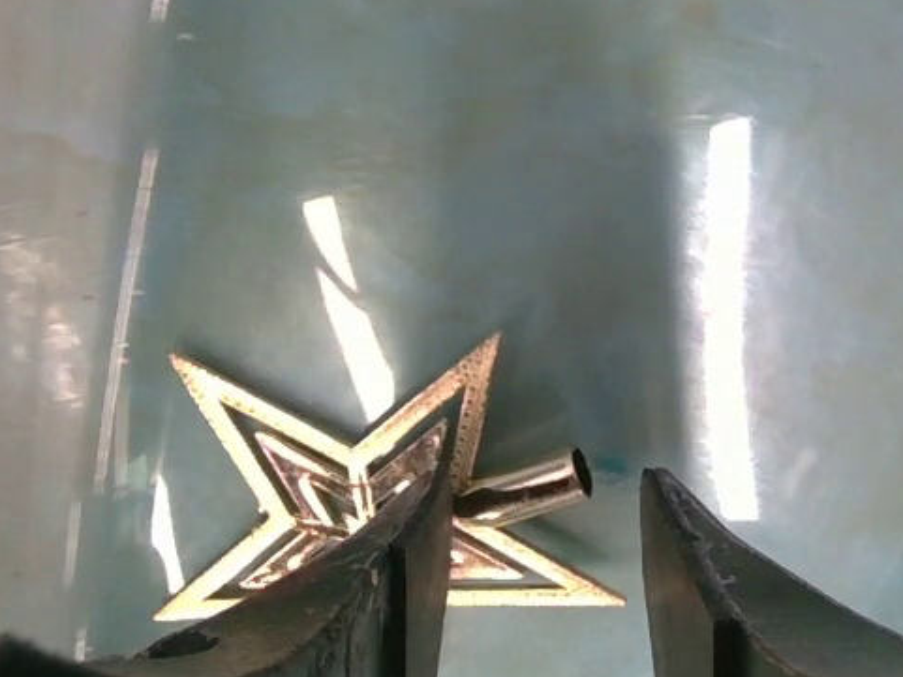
[INFO] fingertip-to-gold star @ (320, 481) distance: 4.4 cm
